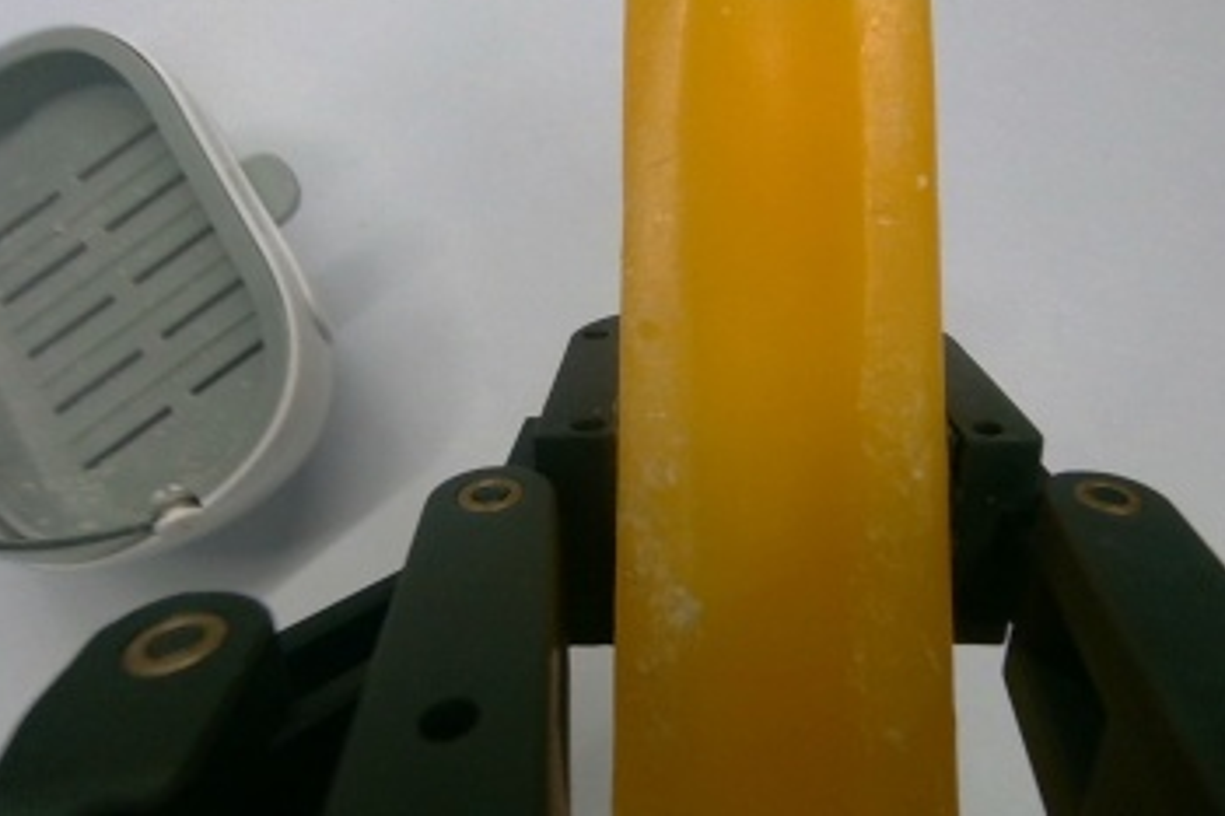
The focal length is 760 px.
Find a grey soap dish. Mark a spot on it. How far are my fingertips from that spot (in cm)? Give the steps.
Where the fingertips would meet: at (740, 363), depth ~ 10.8 cm
Grey soap dish: at (113, 320), depth ~ 18.2 cm
Ahead = object depth - fingertip depth = 18.2 - 10.8 = 7.4 cm
Right of the fingertips ~ -14.8 cm
Down from the fingertips ~ -1.4 cm
Straight-line distance = sqrt(ahead**2 + right**2 + down**2) = sqrt(7.4**2 + (-14.8)**2 + (-1.4)**2) = 16.6 cm
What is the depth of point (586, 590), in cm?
8.5
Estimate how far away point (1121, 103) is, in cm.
27.4
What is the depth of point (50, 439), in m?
0.179
